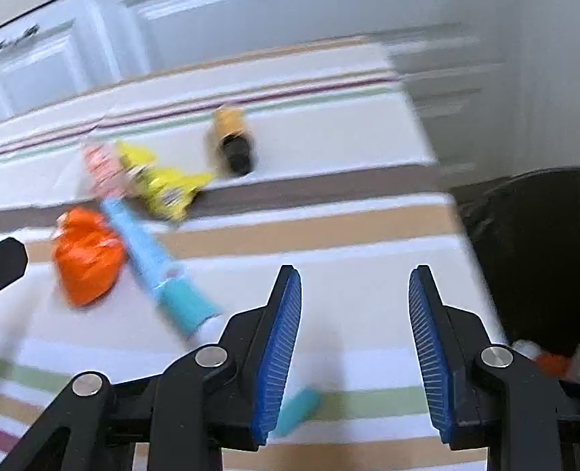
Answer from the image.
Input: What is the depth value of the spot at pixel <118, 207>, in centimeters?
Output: Its depth is about 24.6 centimeters.
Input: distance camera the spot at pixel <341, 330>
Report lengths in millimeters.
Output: 173 millimeters from the camera.
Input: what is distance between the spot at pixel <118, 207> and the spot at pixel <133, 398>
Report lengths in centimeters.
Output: roughly 18.8 centimeters
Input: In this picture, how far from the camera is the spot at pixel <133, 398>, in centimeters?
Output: The depth is 8.0 centimeters.
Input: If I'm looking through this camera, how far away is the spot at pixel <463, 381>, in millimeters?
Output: Roughly 75 millimeters.
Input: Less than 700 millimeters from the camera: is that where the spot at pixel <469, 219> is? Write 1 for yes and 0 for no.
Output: 1
